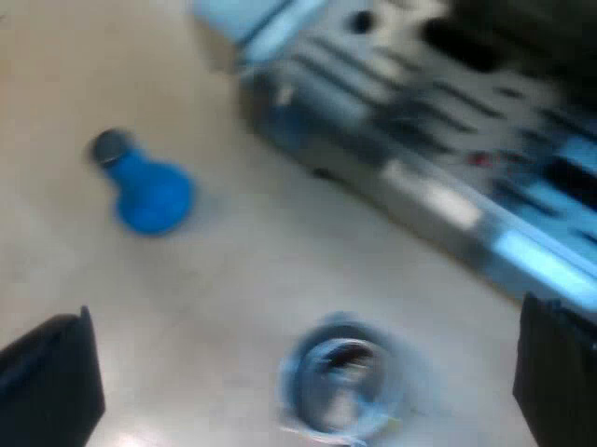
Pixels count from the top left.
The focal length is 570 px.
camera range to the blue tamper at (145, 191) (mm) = 345
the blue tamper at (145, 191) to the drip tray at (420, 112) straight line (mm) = 168
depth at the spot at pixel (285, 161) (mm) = 376
